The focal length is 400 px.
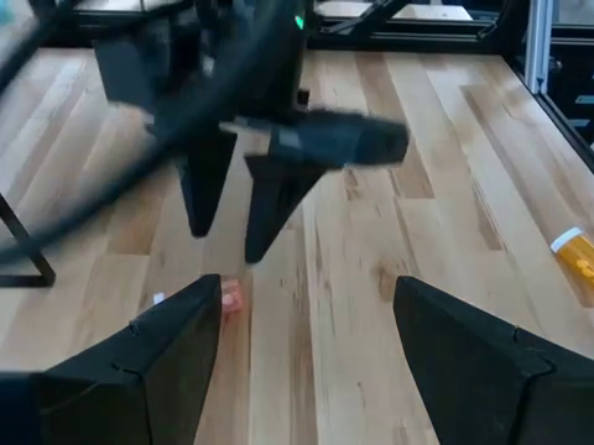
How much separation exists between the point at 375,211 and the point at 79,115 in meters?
0.35

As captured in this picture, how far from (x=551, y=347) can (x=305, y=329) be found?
238 millimetres

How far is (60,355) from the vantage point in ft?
0.89

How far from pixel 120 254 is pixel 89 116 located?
0.21m

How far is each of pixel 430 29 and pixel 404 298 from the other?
0.64m

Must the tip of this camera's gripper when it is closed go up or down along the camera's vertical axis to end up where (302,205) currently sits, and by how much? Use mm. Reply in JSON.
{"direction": "up", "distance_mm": 36}

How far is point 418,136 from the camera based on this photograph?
0.47 metres

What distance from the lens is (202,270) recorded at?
32.5 centimetres

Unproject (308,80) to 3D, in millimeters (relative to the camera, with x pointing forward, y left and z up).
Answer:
(531, -15, 187)

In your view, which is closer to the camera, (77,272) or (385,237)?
(77,272)

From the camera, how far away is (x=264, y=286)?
1.049 ft

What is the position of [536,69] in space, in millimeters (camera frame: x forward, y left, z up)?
(544, -318, 203)

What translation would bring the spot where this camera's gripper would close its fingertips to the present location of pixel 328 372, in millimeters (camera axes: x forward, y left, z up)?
(168, -16, -84)

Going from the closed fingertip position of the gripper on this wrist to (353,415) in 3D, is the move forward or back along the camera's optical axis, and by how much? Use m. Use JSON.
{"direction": "forward", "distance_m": 0.151}

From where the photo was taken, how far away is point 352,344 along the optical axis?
0.960ft

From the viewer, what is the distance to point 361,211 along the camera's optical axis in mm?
380

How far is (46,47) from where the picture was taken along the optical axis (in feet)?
1.81

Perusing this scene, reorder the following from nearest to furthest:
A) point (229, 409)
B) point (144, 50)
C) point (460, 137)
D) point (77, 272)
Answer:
point (144, 50), point (229, 409), point (77, 272), point (460, 137)

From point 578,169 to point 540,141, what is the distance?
0.175ft

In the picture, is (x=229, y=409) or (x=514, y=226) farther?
(x=514, y=226)

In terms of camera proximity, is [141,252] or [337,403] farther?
[141,252]

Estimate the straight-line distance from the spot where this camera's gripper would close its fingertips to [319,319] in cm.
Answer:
20.1

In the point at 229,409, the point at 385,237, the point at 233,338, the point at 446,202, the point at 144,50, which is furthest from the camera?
the point at 446,202

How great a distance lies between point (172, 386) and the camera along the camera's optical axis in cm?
6.7

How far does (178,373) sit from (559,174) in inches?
18.84

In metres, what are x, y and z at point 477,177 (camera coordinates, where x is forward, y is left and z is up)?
(0.423, -0.186, 0.047)

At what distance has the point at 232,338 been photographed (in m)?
0.29
